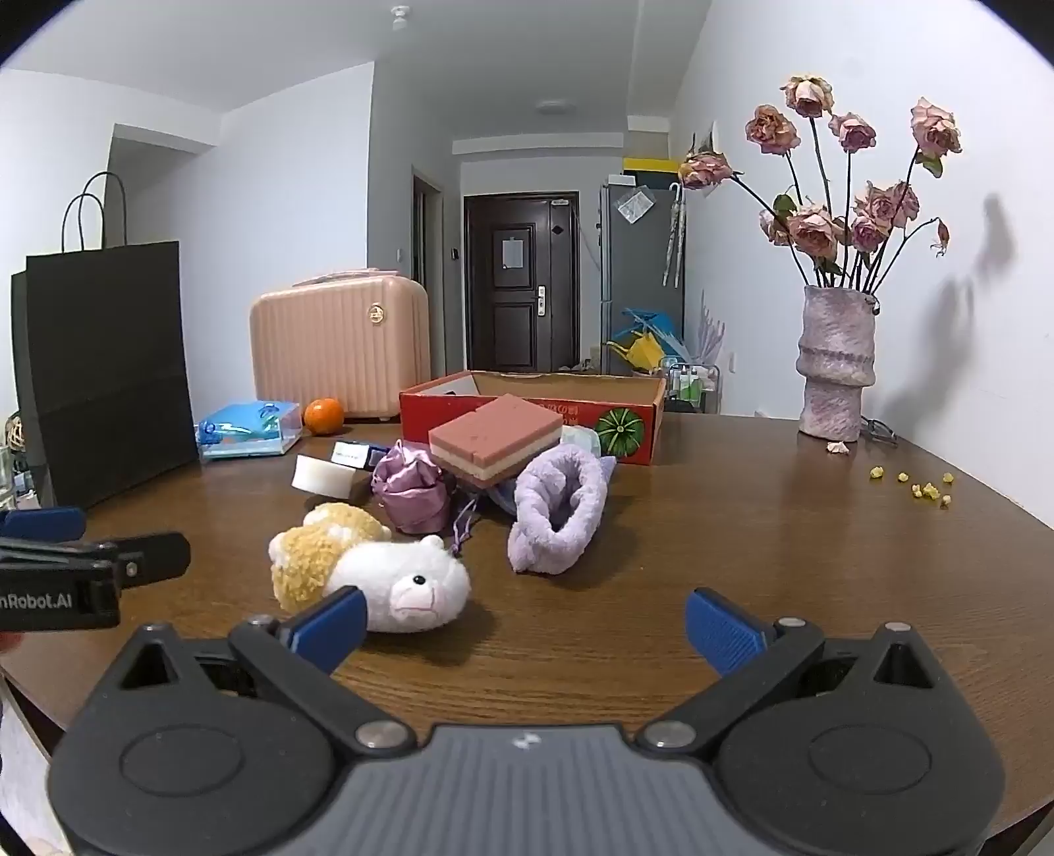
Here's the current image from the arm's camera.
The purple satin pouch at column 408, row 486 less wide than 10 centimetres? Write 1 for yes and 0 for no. 1
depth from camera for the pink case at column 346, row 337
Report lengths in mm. about 722 millimetres
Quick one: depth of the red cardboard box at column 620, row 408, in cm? about 53.5 centimetres
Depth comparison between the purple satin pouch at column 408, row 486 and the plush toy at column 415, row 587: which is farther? the purple satin pouch
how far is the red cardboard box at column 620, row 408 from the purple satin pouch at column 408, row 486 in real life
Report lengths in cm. about 26.5 centimetres
